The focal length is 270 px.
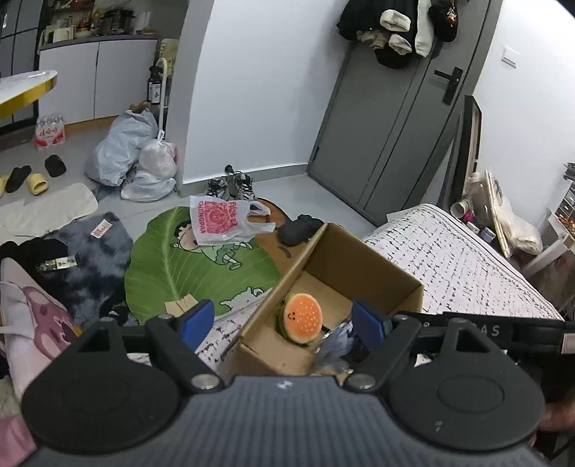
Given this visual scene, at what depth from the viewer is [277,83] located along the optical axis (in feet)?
3.91

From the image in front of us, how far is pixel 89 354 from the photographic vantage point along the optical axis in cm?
6.0

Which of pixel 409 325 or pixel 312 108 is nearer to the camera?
pixel 409 325

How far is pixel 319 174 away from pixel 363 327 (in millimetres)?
1740

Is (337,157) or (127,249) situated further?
(337,157)

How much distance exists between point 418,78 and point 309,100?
647 mm

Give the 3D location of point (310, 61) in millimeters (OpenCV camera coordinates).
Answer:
(140, -965, 1213)

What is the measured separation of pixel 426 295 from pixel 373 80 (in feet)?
4.39

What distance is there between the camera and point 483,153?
994 mm

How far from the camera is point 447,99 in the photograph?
3.358 ft

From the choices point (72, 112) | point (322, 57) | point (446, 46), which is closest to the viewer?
point (446, 46)

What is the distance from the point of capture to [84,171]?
1168 mm

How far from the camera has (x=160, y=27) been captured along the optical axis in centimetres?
147.2

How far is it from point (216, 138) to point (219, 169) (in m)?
0.18

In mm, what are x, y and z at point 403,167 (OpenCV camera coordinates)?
(655, -398, 1341)

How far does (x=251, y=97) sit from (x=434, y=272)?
3.642 ft

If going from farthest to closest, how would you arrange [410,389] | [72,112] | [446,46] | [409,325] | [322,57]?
[72,112]
[322,57]
[446,46]
[409,325]
[410,389]

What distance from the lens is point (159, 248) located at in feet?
3.14

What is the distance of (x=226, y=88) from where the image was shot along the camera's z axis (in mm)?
1042

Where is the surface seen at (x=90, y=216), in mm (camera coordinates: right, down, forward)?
(-856, -103, 956)

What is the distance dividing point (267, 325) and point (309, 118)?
1.48 meters

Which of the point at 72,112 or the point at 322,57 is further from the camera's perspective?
the point at 72,112

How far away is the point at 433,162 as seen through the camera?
1200 millimetres
